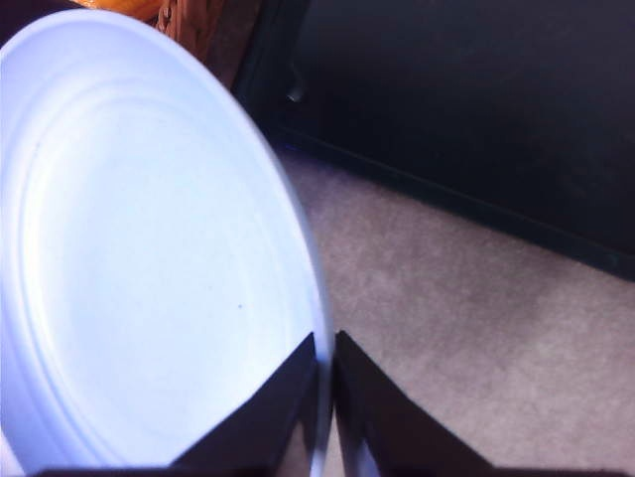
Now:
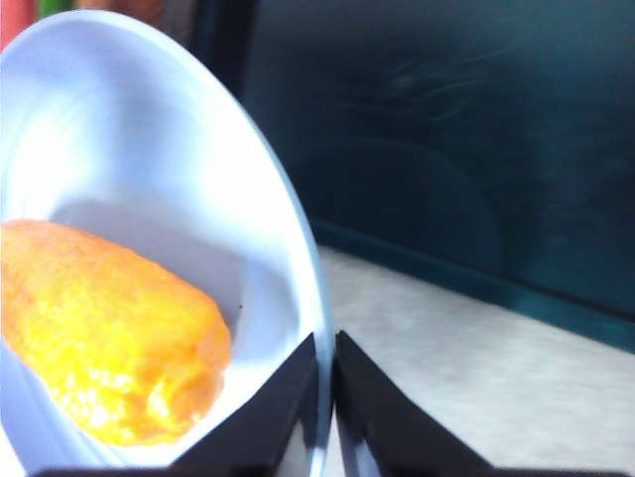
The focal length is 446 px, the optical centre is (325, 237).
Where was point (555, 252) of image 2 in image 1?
[580, 202]
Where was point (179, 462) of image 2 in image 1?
on the gripper
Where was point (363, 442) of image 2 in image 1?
on the gripper
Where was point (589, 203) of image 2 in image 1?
[614, 165]
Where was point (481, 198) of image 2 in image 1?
[526, 153]
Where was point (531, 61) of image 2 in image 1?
[584, 49]
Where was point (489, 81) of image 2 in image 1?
[548, 60]
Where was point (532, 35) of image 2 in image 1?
[588, 29]
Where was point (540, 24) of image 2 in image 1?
[596, 22]
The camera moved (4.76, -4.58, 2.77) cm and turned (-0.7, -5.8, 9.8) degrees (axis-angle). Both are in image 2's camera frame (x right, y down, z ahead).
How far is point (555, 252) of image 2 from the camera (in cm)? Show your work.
In image 1: (580, 202)
Lens distortion: small
Corrected for the turn = (580, 202) rotated by (0.7, 5.8, -9.8) degrees = (633, 144)
Shift in y = 144 - 252 = -108 px
Pixels from centre = 144 - 237 = -93 px
Depth = (focal length · move down - pixels from centre · move ahead) / shift = (446 · (-4.58) - (-93) · 2.77) / (-108) = (-2042.68 - (-257.61)) / (-108) = -1785.07 / (-108) = 16.5 cm
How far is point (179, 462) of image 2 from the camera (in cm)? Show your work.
In image 1: it moves with the camera, so can't triangulate
Depth ≈ 6.6 cm
